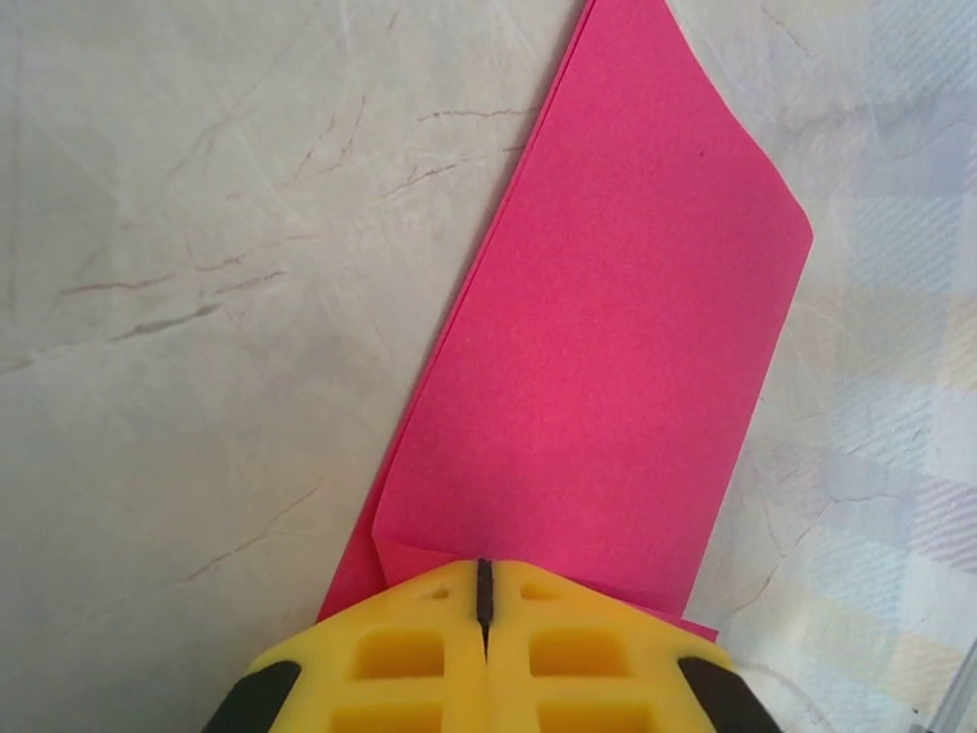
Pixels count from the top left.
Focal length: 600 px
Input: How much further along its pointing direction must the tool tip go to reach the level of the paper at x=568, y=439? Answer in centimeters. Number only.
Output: 1.9
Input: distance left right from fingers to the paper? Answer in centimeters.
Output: right by 1.4
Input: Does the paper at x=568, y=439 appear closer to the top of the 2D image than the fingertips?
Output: yes
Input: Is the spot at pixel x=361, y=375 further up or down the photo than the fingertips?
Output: up
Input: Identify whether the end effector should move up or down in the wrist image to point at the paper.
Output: up
